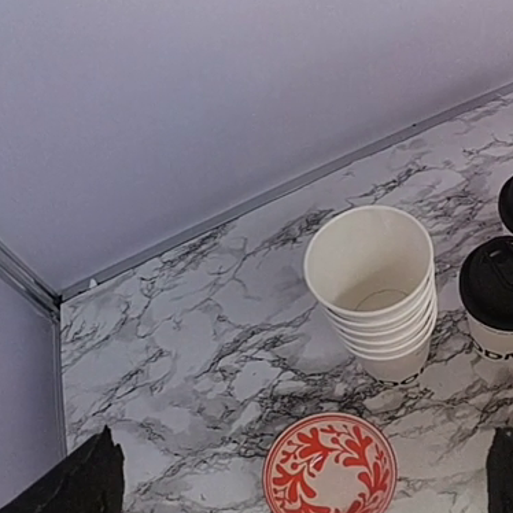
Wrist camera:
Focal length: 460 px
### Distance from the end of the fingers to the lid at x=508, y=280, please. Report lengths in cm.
30.8 cm

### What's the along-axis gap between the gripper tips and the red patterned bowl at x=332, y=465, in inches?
7.8 in

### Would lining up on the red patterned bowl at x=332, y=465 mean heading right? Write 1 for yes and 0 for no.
1

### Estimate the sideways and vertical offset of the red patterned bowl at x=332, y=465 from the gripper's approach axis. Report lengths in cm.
2.9 cm right / 28.1 cm down

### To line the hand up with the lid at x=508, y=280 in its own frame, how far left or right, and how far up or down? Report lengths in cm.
16.8 cm right / 10.2 cm down

